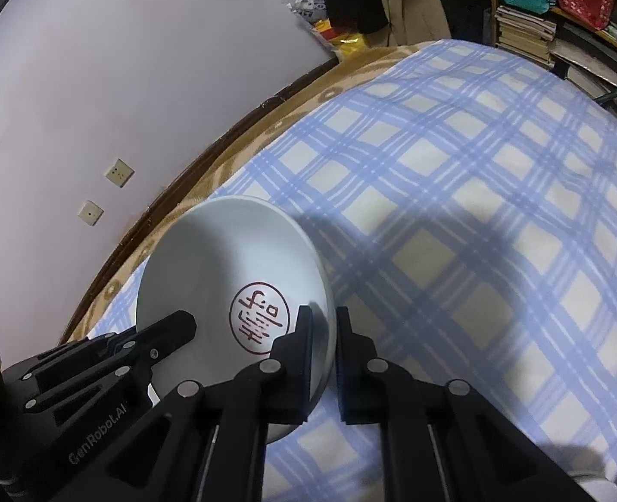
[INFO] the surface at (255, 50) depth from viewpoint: 0.739 m
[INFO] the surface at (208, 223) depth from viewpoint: 0.138 m
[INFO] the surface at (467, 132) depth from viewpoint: 0.168 m
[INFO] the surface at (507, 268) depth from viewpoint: 0.121 m
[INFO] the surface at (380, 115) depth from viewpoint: 0.208 m
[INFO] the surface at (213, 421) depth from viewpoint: 0.066 m
